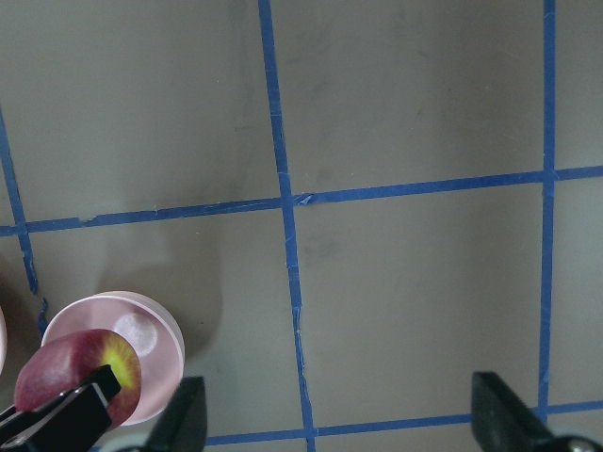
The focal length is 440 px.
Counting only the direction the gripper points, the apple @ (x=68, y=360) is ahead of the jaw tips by 14 centimetres.
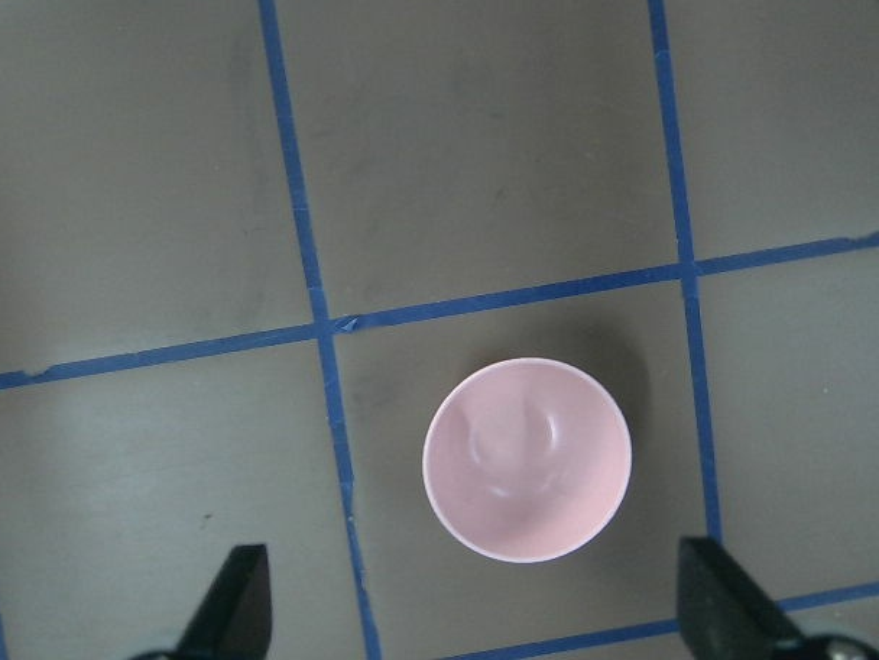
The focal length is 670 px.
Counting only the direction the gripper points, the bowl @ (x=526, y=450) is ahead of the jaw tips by 27 centimetres.
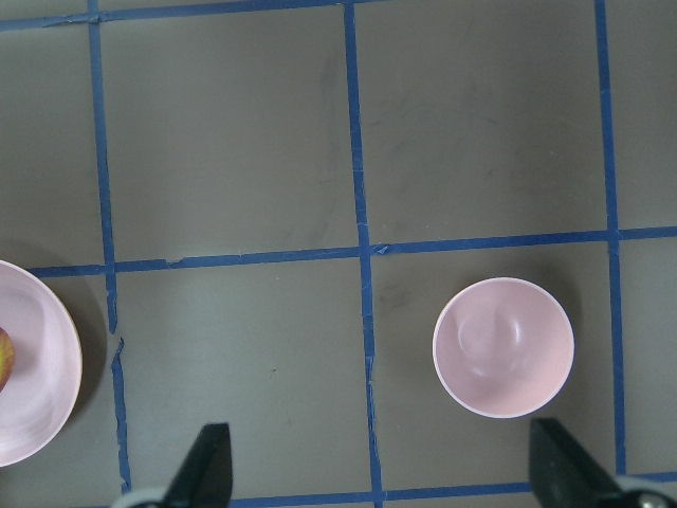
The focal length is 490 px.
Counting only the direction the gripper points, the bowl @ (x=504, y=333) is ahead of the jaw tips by 30 centimetres.
